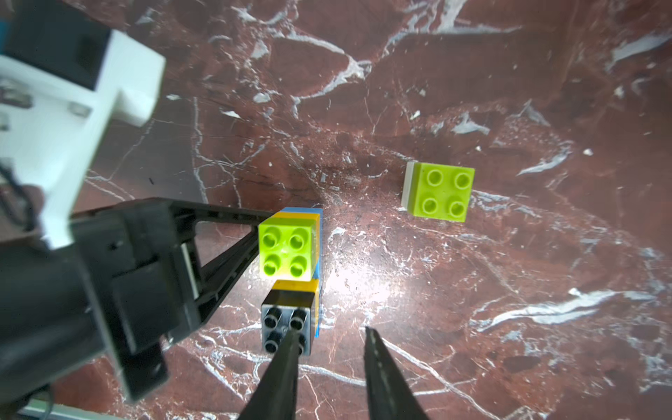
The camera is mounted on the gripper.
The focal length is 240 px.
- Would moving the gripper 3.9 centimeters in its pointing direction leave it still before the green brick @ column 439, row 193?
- yep
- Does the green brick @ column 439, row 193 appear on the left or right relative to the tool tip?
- right
